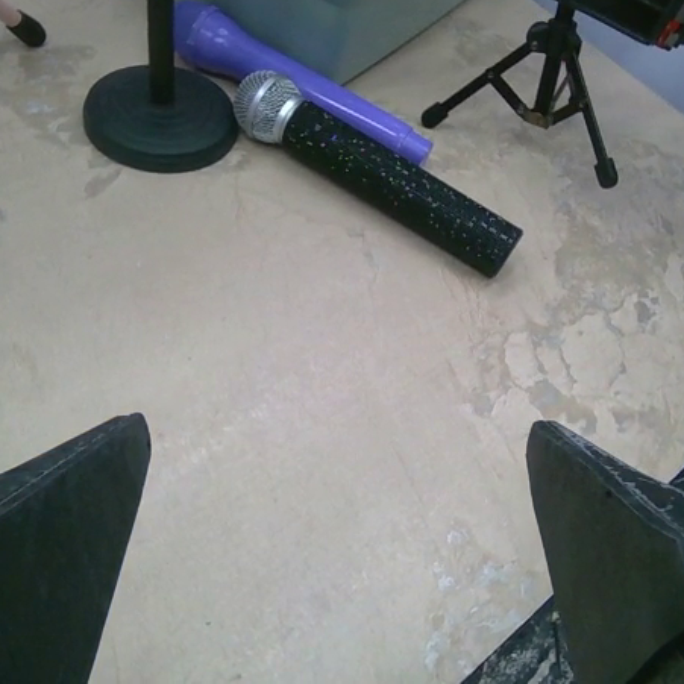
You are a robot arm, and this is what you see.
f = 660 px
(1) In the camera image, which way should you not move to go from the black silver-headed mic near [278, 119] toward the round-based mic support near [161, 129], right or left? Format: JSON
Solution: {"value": "right"}
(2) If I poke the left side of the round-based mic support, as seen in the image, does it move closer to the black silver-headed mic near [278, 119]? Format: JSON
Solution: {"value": "yes"}
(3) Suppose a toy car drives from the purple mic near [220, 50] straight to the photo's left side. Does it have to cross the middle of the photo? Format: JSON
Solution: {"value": "no"}
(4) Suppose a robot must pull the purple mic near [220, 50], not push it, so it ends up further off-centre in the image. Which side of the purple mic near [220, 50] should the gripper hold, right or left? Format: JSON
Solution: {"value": "left"}
